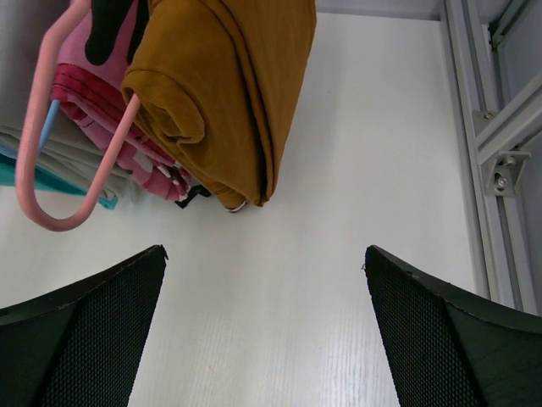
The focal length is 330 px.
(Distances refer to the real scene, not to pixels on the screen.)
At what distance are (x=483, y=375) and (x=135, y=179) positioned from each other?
31.2 cm

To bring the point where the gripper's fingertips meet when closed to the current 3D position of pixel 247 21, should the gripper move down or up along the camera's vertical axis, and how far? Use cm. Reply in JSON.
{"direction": "up", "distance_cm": 12.1}

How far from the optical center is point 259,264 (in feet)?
1.366

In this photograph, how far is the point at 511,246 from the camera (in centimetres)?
38.6

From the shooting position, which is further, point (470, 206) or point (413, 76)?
point (413, 76)

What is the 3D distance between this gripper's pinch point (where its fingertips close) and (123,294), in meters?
0.061

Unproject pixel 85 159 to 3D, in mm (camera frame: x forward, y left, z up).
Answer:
(261, 148, 37)

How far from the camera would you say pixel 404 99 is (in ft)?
1.607

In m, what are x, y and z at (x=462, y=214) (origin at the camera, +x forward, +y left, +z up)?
(0.424, -0.247, -0.011)

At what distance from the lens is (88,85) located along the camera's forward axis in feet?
0.625

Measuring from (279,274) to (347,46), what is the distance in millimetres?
379

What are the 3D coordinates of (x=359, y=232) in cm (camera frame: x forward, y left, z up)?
(42.3, -11.3, -3.4)

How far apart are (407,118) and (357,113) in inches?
2.83

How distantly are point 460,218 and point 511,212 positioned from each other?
54mm

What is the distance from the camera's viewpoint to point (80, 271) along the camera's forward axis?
0.426 metres

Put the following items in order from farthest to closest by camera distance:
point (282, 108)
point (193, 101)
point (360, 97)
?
point (360, 97), point (282, 108), point (193, 101)

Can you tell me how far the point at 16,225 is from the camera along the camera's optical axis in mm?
455

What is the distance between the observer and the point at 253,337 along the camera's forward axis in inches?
15.23

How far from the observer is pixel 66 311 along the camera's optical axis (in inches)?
3.11

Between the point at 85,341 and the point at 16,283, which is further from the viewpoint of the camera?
the point at 16,283

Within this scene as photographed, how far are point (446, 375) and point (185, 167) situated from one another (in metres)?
0.198

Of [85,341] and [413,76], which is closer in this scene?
[85,341]

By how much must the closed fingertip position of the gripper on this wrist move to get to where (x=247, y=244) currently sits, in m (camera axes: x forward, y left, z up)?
(0.277, 0.026, -0.029)

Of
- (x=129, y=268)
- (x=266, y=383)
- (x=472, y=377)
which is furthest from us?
(x=266, y=383)

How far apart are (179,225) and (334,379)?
10.45 inches

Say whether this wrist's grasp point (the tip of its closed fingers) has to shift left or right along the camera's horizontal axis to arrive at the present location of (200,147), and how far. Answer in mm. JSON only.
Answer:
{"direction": "left", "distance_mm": 35}

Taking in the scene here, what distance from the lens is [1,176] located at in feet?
0.822
